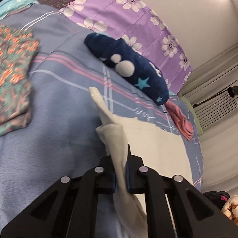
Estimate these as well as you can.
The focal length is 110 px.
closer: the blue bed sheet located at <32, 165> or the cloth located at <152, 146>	The blue bed sheet.
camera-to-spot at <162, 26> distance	71.6 cm.
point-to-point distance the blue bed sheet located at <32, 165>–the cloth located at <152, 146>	23.6 cm.
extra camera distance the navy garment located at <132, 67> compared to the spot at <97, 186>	26.1 cm.
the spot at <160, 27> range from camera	71.8 cm.
